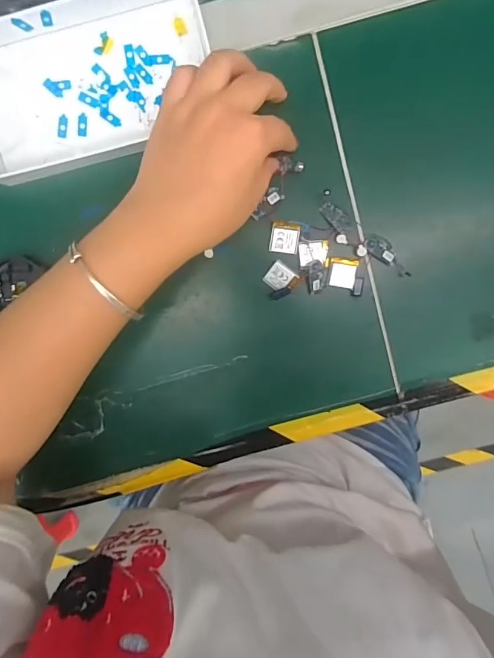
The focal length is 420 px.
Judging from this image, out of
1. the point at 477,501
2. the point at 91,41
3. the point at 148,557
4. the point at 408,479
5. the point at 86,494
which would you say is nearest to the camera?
the point at 148,557

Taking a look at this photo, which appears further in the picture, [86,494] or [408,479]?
[408,479]

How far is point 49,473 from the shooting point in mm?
347

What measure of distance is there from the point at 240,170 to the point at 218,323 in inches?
5.31

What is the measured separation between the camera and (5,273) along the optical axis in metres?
0.332

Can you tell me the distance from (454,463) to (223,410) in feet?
3.346

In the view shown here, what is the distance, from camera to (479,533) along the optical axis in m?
1.107

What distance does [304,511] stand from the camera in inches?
14.23

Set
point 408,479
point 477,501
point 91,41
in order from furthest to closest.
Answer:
point 477,501 > point 408,479 > point 91,41

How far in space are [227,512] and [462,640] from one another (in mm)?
188

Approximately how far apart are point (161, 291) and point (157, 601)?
0.212m

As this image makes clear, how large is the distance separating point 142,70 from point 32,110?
0.088 meters

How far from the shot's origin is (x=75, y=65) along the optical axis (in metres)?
0.313

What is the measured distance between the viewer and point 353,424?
345 millimetres

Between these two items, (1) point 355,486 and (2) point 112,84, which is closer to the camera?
(2) point 112,84

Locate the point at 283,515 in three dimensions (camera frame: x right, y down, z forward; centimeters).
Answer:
(3.0, 15.6, 35.5)

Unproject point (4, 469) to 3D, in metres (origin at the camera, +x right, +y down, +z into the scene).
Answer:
(-0.149, 0.086, 0.260)

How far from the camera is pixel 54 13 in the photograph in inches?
11.57

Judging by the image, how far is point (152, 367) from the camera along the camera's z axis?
347mm

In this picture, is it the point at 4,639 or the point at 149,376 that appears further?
the point at 149,376

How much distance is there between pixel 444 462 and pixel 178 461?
1033 millimetres

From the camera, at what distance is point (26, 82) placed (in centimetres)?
31.4

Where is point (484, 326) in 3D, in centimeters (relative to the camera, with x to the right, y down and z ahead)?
(19.0, -0.2, 33.9)
